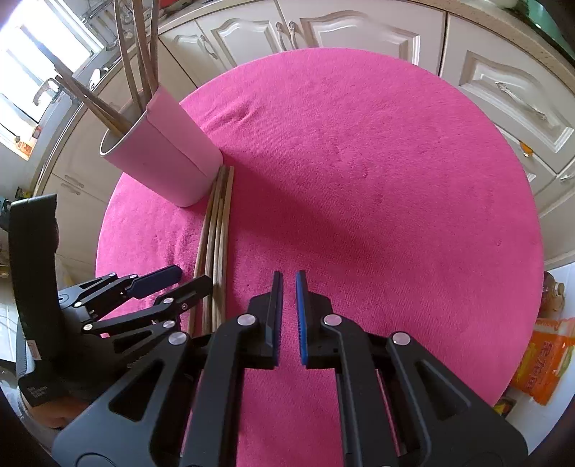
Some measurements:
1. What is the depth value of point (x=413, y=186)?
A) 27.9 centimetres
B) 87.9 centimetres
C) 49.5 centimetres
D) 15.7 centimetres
D) 15.7 centimetres
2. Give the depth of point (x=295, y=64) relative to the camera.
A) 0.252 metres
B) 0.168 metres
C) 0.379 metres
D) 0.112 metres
A) 0.252 metres
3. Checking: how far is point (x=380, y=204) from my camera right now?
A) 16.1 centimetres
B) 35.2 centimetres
A) 16.1 centimetres
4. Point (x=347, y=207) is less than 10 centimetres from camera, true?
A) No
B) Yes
A) No
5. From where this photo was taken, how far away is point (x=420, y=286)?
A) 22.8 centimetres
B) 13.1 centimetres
B) 13.1 centimetres
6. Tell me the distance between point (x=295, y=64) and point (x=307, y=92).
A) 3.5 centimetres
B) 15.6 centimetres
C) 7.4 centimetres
C) 7.4 centimetres
